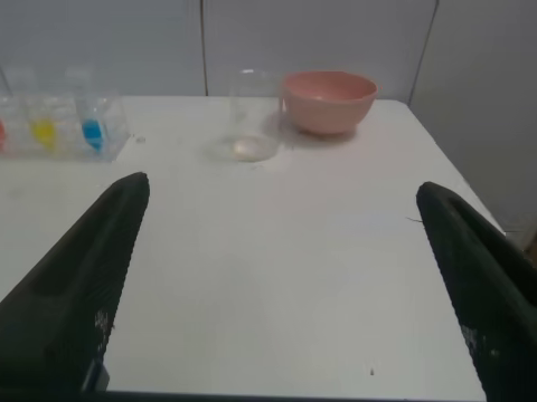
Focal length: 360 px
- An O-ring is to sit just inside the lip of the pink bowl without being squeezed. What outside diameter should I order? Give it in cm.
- About 14.2 cm.
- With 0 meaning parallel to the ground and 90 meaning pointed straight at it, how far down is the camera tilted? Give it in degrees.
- About 37 degrees.
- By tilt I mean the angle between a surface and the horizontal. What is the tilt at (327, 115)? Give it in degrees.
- About 71 degrees.
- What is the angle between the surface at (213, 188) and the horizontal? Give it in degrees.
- About 0 degrees.
